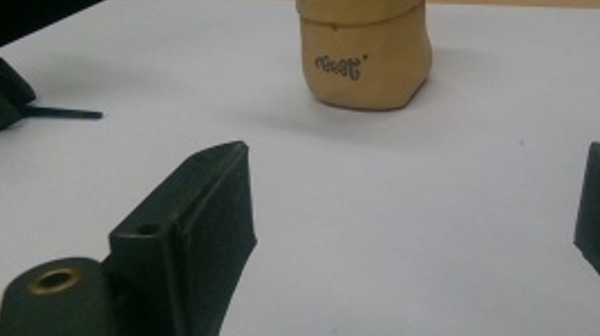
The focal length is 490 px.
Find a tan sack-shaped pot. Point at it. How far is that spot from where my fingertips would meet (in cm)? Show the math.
Where the fingertips would meet: pixel (411, 182), depth ≈ 11.2 cm
Tan sack-shaped pot: pixel (363, 36), depth ≈ 27.4 cm
Ahead = object depth - fingertip depth = 27.4 - 11.2 = 16.2 cm
Right of the fingertips ≈ -1.4 cm
Down from the fingertips ≈ -7.2 cm
Total distance = √(ahead² + right² + down²) = √(16.2² + (-1.4)² + (-7.2)²) = 17.8 cm
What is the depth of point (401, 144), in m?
0.27
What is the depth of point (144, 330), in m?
0.07
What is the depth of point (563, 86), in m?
0.29
